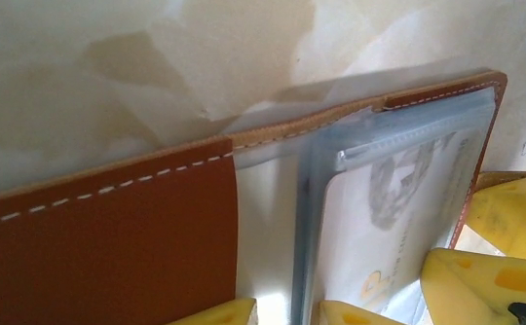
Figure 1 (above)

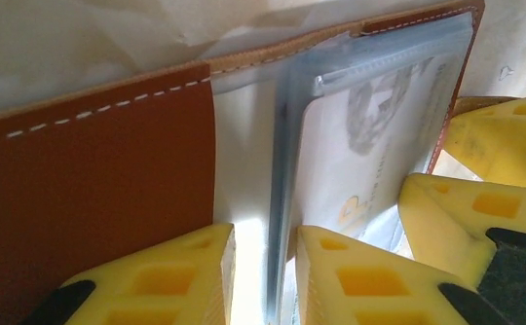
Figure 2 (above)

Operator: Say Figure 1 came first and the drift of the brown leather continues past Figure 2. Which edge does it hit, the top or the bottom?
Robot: The top.
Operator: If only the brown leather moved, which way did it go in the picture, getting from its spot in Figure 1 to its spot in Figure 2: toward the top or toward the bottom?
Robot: Toward the top.
